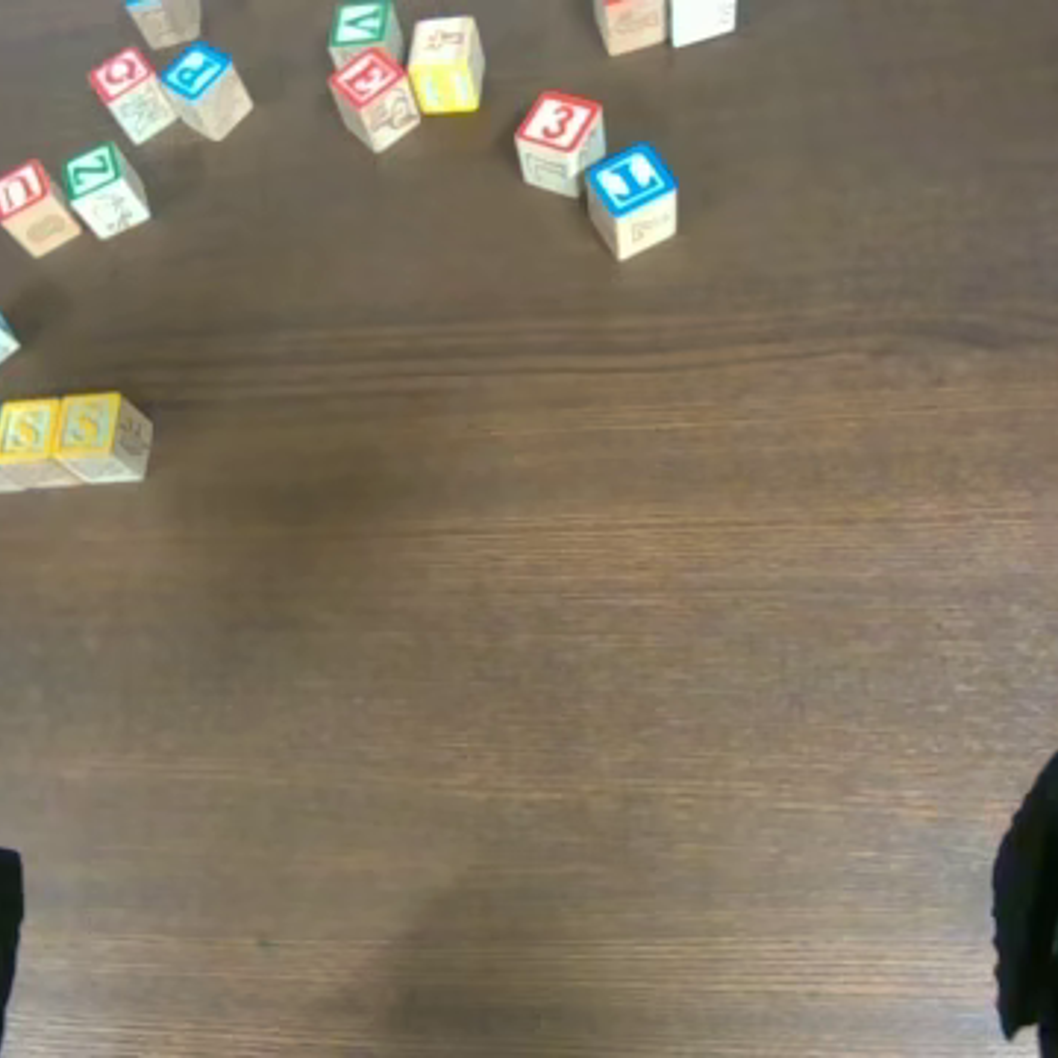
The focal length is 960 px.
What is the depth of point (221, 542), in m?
0.426
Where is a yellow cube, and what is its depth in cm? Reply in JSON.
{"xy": [445, 45], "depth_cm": 46.4}
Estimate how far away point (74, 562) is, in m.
0.439
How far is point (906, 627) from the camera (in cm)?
35.3
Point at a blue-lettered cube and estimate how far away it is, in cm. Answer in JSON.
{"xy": [627, 180], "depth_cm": 41.3}
